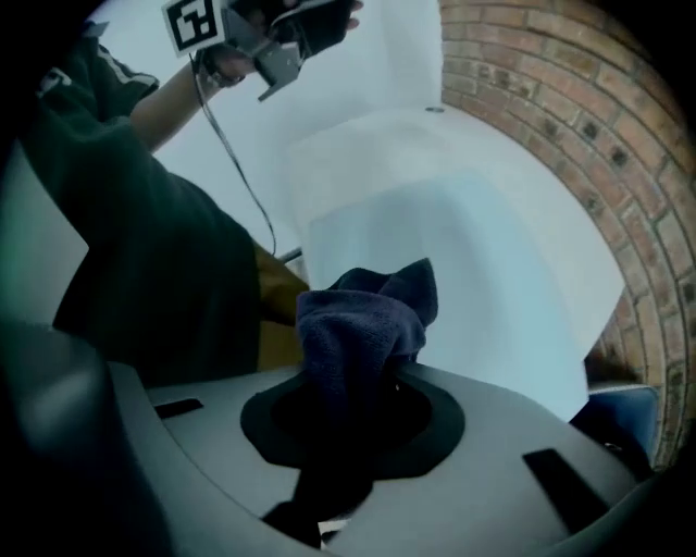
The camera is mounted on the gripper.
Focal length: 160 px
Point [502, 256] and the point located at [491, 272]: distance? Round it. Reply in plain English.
Around 4 cm, point to point.
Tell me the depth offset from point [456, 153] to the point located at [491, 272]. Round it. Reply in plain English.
-9 cm.
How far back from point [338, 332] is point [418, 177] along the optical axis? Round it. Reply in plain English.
Approximately 18 cm.
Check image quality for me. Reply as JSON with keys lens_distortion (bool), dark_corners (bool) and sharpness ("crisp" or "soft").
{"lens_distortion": true, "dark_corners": true, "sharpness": "soft"}
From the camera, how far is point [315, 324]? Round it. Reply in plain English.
Its depth is about 8 cm.
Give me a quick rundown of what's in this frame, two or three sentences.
A dark blue cloth is bunched up at the gripper in the foreground, with a pale, light-blue-tinted surface behind it. On the left, someone in a dark green top is holding a device with a black-and-white square marker on it. A brick wall curves along the right side from the wide-angle distortion.
